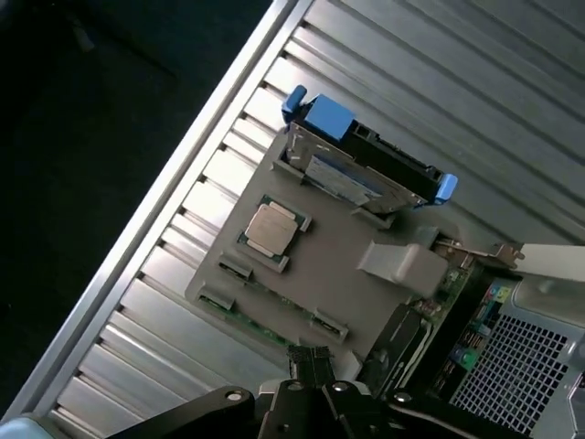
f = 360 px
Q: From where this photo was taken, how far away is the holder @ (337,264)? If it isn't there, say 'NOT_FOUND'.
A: The distance from the camera to the holder @ (337,264) comes out to 0.372 m.
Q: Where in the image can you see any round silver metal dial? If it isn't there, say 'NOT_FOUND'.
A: NOT_FOUND
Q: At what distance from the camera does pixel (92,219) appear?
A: Looking through the camera, pixel (92,219) is about 1.217 m away.
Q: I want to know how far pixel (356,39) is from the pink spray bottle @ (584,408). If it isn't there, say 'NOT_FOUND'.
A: NOT_FOUND
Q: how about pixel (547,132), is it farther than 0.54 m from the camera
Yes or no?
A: no
